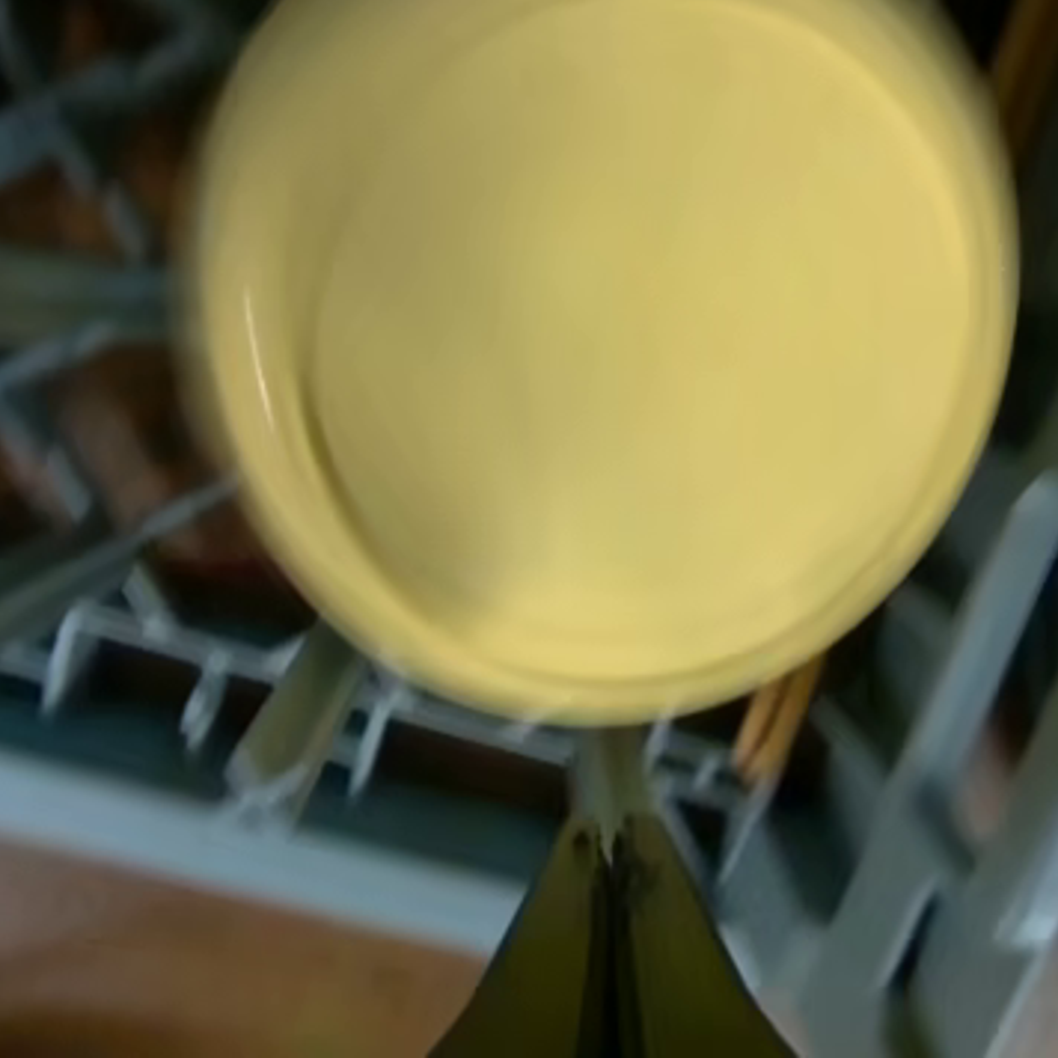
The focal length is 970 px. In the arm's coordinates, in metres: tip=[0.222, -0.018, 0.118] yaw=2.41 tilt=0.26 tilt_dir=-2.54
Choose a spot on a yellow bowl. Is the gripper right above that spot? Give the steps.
Yellow bowl: at (607, 221)
Spot straight below the gripper: (597, 730)
Offset right in the picture ~ 0.001 m
Offset up in the picture ~ 0.065 m
Picture right, in the arm's axes = (cos(yaw), sin(yaw)) = (cos(2.41), sin(2.41)) = (-0.744, 0.668)
Picture up, in the arm's axes = (-sin(yaw), cos(yaw)) = (-0.668, -0.744)
Move = offset right * picture right + offset up * picture up = 0.001 * (-0.744, 0.668) + 0.065 * (-0.668, -0.744) = (-0.044, -0.048) m
Target = tip + move = (0.222, -0.018) + (-0.044, -0.048) = (0.178, -0.066) m
Distance to move = sqrt((-0.044)**2 + (-0.048)**2) = 0.065 m
Lined up (within 0.02 m)? 0.065 >= 0.02, so no
